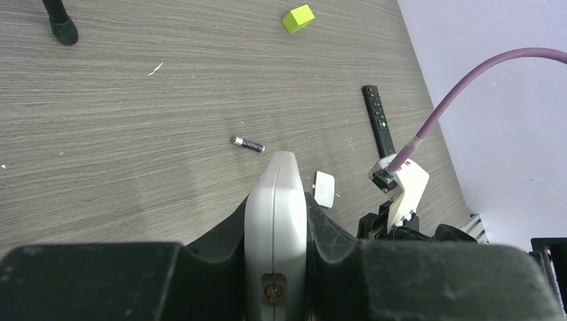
40 cm — is pixel x=396, y=203 closer than that to the camera? Answer: Yep
Checking: how far is pixel x=413, y=219 from my camera right now? (Unit: cm) Answer: 32.0
Check if pixel x=75, y=13 is closer to camera than pixel x=509, y=90. Answer: Yep
Depth reading at pixel x=118, y=131? (Unit: cm) Answer: 27.6
Camera distance of pixel x=465, y=257? (Unit: cm) Answer: 3.3
